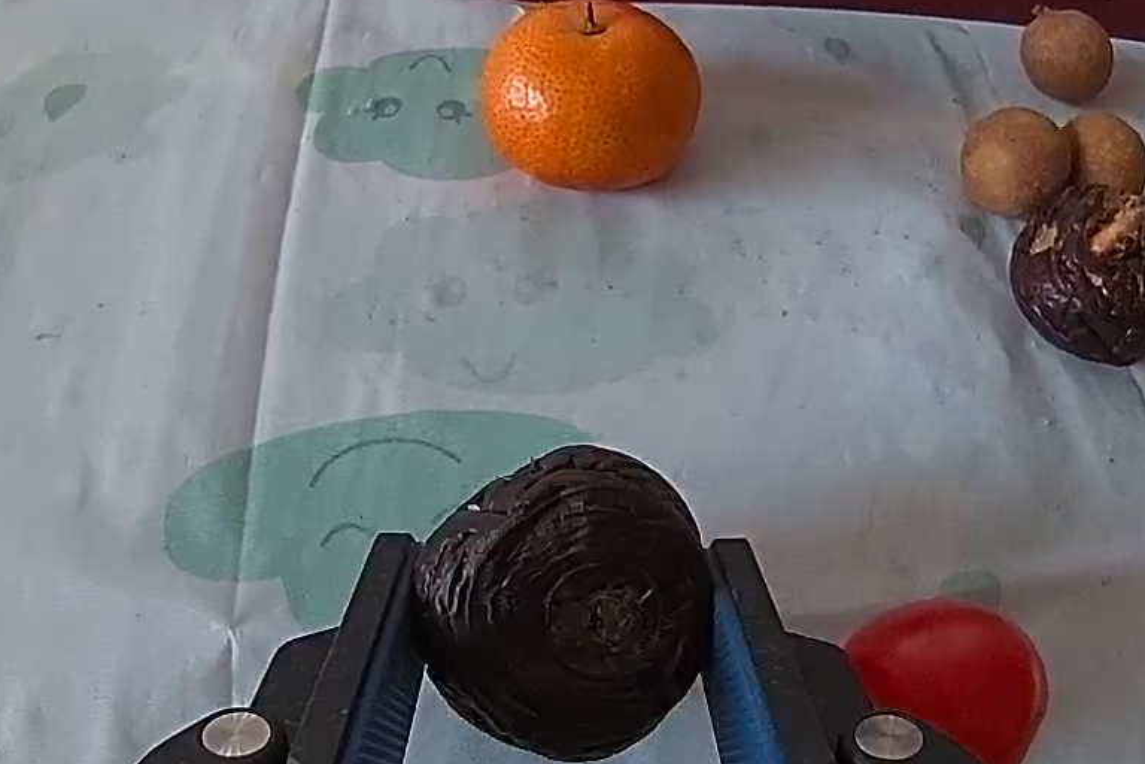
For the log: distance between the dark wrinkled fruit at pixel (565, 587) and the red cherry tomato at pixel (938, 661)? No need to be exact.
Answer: ~0.05 m
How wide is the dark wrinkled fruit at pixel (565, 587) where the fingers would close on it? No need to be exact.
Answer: ~0.04 m
